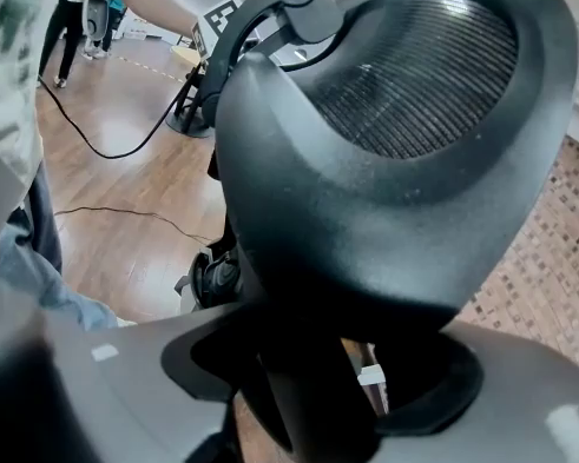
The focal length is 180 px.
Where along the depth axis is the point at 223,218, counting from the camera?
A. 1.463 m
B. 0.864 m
A
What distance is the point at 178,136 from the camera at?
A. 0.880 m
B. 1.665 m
B
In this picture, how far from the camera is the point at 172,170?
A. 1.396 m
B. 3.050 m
A
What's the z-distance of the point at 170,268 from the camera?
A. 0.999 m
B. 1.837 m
A
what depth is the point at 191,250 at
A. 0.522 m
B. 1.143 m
B
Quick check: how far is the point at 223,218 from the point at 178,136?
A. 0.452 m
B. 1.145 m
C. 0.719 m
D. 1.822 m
B
